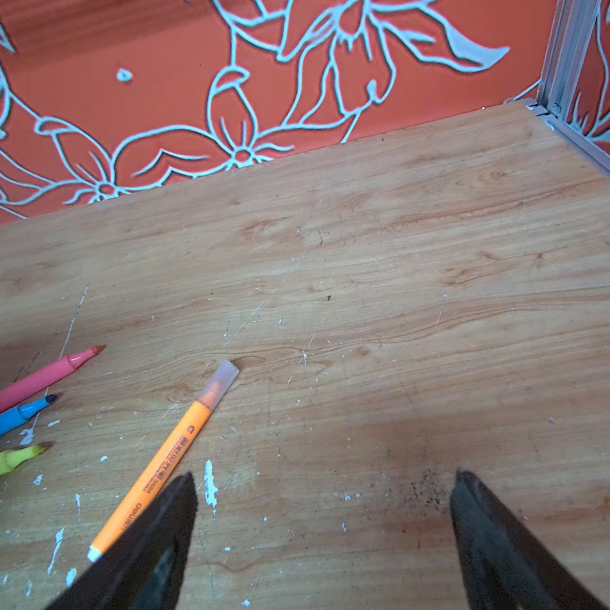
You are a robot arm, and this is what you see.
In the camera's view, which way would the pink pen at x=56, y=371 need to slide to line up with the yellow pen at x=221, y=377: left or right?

right

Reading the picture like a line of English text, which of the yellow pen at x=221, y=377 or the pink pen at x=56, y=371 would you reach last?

the yellow pen

